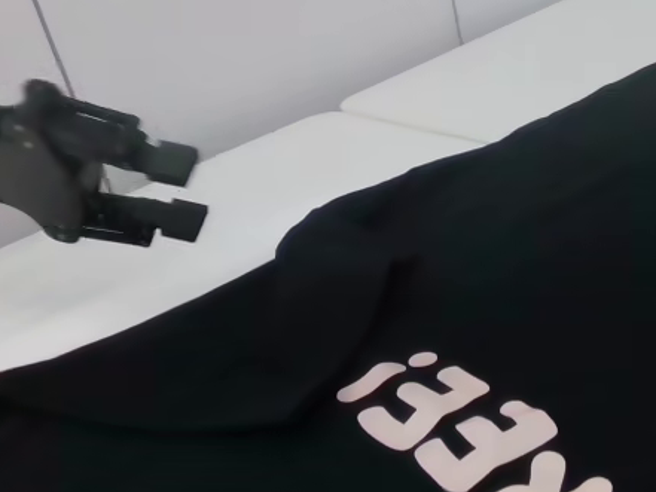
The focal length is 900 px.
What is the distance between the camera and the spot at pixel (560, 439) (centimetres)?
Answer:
~34.8cm
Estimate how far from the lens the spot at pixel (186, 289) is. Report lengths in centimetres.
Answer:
~56.7cm
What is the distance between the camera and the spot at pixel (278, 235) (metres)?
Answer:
~0.603m
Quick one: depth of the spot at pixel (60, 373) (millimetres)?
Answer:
~491mm
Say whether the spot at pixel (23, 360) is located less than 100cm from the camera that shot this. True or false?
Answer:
true
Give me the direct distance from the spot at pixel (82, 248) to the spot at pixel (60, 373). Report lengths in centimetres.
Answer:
~20.5cm
